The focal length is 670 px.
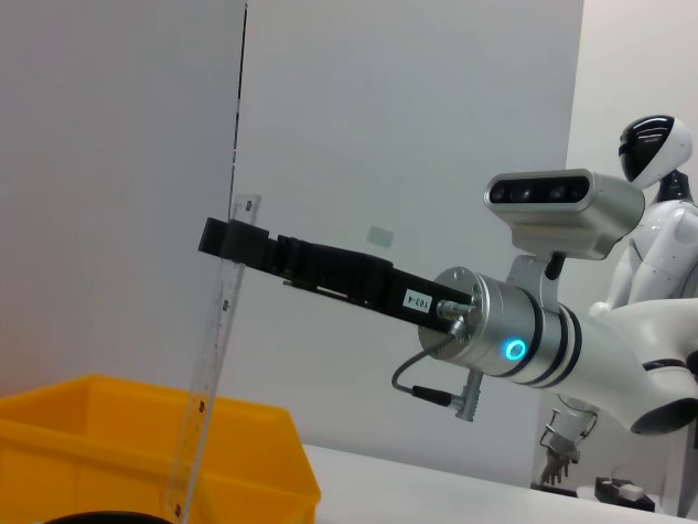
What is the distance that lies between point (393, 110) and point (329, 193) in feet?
0.407

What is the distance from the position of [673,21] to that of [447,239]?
1.983m

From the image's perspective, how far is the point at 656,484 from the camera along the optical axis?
2.202 meters

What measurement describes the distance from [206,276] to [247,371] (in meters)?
0.134

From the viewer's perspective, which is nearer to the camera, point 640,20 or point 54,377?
point 54,377

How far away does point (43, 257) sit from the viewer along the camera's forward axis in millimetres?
542

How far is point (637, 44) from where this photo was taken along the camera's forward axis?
2.343 metres

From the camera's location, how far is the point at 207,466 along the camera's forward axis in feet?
1.751

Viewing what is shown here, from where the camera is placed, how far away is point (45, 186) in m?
0.537

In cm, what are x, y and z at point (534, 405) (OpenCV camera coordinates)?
(21.1, 16.4, 77.0)

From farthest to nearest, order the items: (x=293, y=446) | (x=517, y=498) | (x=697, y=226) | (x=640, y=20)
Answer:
(x=640, y=20), (x=697, y=226), (x=517, y=498), (x=293, y=446)

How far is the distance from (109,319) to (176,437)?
0.509 ft

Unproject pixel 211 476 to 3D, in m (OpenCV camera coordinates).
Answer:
(-0.109, 0.169, 0.531)

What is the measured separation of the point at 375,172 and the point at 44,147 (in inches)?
15.17

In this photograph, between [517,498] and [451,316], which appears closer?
[451,316]

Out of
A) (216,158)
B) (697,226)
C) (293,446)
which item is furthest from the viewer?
(697,226)

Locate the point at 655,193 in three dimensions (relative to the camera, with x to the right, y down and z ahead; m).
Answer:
(0.927, -0.207, 2.062)

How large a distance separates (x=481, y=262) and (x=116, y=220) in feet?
1.322

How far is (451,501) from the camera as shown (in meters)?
0.689

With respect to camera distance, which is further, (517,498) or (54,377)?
(517,498)

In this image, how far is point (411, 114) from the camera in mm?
792

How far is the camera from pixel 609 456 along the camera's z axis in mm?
2246

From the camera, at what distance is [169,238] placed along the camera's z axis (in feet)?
2.357
